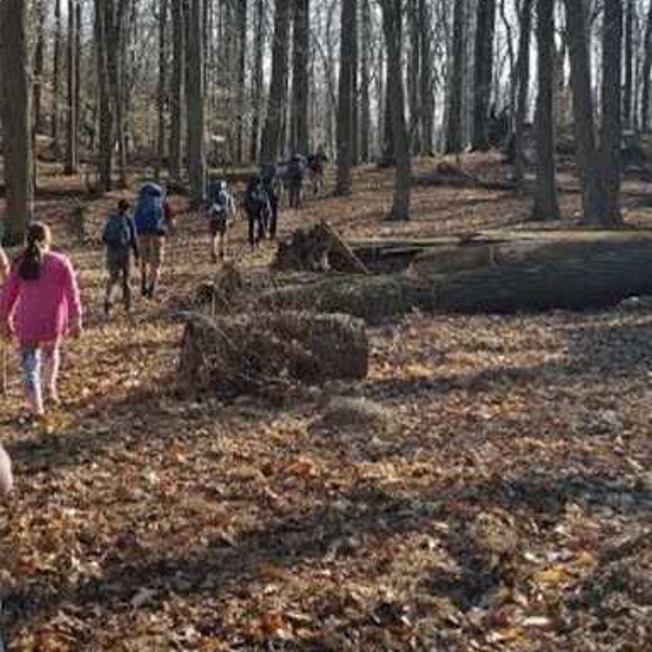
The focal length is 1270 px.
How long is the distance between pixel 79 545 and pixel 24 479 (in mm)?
1534

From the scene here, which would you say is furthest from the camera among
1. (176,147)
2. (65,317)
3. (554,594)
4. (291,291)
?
(176,147)

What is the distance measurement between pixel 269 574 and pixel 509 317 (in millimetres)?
9304

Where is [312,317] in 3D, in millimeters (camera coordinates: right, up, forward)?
(-127, 79, 11566)

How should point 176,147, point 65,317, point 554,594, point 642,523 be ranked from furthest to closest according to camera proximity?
point 176,147 → point 65,317 → point 642,523 → point 554,594

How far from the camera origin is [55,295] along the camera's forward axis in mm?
9980

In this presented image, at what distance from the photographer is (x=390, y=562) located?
22.5 ft

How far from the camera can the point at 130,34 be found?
4736 centimetres

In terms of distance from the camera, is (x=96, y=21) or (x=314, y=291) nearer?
(x=314, y=291)

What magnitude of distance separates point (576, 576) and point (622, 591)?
288 mm

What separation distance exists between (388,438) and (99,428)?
2271 millimetres

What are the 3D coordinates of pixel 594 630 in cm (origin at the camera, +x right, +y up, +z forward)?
(125, -142, 609)

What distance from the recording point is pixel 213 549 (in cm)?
704

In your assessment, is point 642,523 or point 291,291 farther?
point 291,291

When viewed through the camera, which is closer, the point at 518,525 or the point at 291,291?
the point at 518,525

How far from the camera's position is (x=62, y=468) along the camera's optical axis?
872 cm

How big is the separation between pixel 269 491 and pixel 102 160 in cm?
2606

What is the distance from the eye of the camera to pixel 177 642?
5.79 m

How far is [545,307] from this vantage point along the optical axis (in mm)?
16033

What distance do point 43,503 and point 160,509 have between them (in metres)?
0.76

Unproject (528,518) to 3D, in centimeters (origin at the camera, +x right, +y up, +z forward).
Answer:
(119, -114, 770)

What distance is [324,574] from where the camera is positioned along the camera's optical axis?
21.9ft

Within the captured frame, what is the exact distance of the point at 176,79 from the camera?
34073mm
